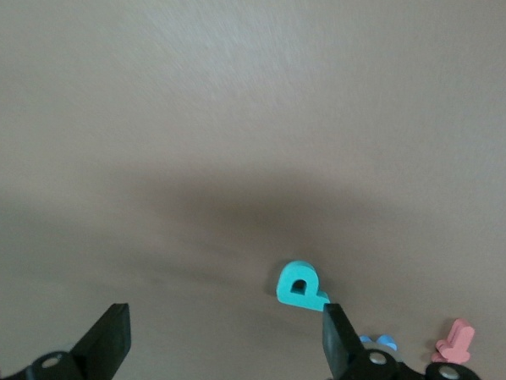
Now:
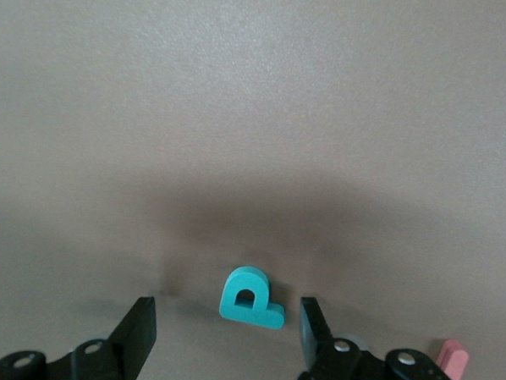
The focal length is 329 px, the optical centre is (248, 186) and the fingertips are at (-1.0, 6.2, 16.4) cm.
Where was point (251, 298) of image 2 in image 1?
[303, 286]
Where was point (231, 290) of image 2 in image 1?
[287, 280]
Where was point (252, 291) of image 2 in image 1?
[305, 281]
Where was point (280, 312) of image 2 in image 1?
[327, 298]
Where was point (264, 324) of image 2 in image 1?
[315, 308]
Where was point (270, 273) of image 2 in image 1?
[318, 267]
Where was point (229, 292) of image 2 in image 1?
[285, 282]
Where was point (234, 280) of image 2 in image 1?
[289, 272]
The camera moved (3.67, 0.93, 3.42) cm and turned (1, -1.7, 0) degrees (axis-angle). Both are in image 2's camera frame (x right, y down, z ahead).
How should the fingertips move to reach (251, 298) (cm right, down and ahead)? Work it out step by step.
Same point in image 1: (303, 286)
Lens distortion: small
Corrected for the turn = (303, 286) rotated by (-1, 1.7, 0) degrees = (313, 293)
Shift in x = 313 − 251 = 62 px
Pixels from centre = 313 − 248 = 65 px
Depth = (focal length × move right − pixels from centre × move ahead) / shift = (329 × 3.67 − 65 × 3.42) / 62 = (1207.43 − 222.3) / 62 = 985.13 / 62 = 15.9 cm
Right of the camera = (x − centre x) × depth / focal length = (251 − 248) × 15.9 / 329 = 0.1 cm
Down from the camera = (y − centre y) × depth / focal length = (298 − 186) × 15.9 / 329 = 5.4 cm
Offset = (right, down, depth) − fingertips = (0.1, 5.4, 15.9) − (-1.0, 6.2, 16.4) = (1.1, -0.8, -0.5) cm
Between the fingers? yes
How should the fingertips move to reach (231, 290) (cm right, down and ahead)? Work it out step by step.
Same point in image 1: (287, 280)
Lens distortion: small
Corrected for the turn = (287, 280) rotated by (-1, 1.7, 0) degrees = (297, 287)
Shift in x = 297 − 231 = 66 px
Pixels from centre = 297 − 248 = 49 px
Depth = (focal length × move right − pixels from centre × move ahead) / shift = (329 × 3.67 − 49 × 3.42) / 66 = (1207.43 − 167.58) / 66 = 1039.85 / 66 = 15.8 cm
Right of the camera = (x − centre x) × depth / focal length = (231 − 248) × 15.8 / 329 = -0.8 cm
Down from the camera = (y − centre y) × depth / focal length = (290 − 186) × 15.8 / 329 = 5.0 cm
Offset = (right, down, depth) − fingertips = (-0.8, 5.0, 15.8) − (-1.0, 6.2, 16.4) = (0.2, -1.2, -0.6) cm
Between the fingers? maybe
